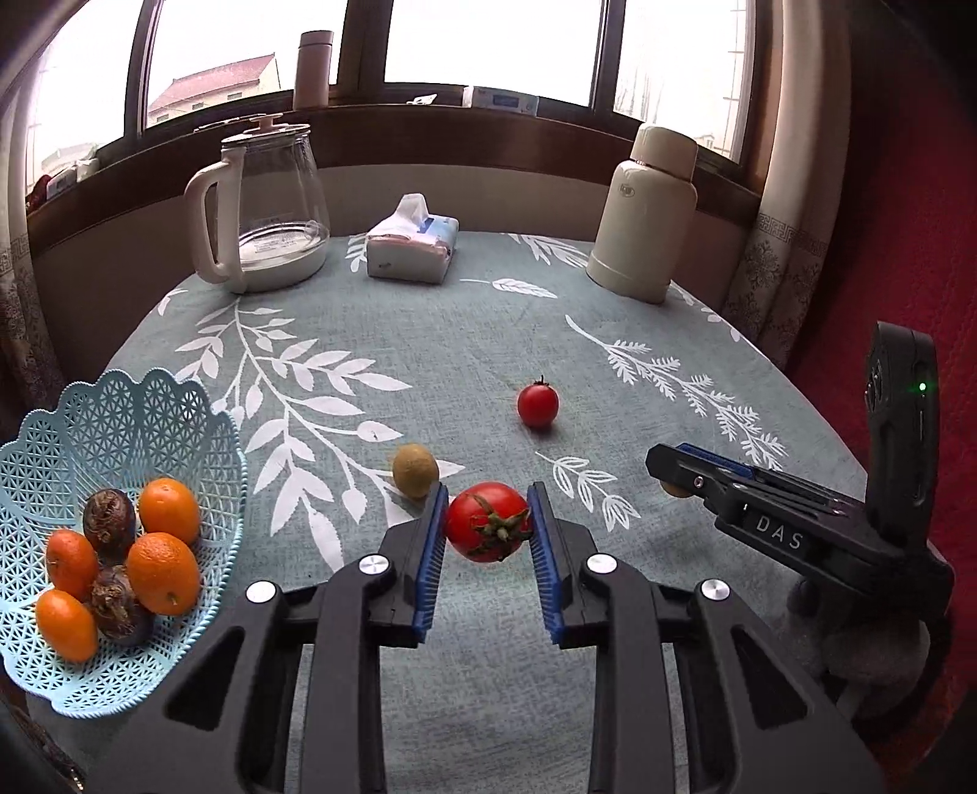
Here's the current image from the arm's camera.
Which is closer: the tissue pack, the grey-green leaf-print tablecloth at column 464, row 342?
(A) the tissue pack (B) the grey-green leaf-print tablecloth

(B)

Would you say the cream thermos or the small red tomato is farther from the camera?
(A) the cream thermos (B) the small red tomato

(A)

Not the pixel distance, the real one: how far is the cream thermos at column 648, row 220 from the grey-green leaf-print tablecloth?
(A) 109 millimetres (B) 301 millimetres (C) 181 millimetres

(B)

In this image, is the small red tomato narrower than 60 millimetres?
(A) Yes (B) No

(A)

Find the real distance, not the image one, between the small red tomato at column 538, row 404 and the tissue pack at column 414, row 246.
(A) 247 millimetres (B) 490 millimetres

(A)

